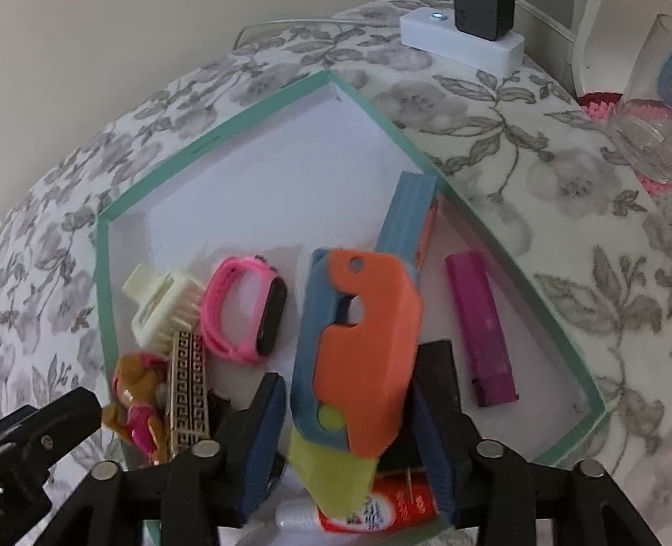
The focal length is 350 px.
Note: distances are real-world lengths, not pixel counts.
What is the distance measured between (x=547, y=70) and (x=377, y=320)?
1.383 ft

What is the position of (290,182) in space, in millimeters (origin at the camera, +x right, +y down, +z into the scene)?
(-32, -63, 242)

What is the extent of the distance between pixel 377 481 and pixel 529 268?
0.446 ft

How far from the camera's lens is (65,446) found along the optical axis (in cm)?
9.0

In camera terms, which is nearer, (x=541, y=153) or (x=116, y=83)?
(x=541, y=153)

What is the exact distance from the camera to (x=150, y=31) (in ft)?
1.13

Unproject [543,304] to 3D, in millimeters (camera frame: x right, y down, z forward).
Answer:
(92, 13, 138)

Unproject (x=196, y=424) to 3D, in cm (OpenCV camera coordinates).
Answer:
(-6.9, 7.3, 15.1)

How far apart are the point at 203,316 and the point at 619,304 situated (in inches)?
9.50

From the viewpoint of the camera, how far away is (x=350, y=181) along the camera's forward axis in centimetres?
22.9

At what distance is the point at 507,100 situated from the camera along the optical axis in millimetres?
234

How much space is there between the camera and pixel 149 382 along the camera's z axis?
17.1cm

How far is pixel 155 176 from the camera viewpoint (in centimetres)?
26.0

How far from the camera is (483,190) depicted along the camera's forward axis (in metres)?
0.20

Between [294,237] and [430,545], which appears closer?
[430,545]

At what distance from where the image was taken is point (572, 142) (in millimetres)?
203

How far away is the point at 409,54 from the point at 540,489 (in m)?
0.34

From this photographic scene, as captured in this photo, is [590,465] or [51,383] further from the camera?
[51,383]

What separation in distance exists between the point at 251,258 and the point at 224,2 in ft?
1.26

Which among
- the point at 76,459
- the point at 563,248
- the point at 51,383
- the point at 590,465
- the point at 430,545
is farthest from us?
the point at 51,383

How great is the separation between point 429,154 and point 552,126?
10.4cm

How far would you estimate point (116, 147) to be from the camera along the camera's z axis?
35.9 centimetres

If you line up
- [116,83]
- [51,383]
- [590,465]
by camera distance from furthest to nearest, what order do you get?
[116,83] → [51,383] → [590,465]
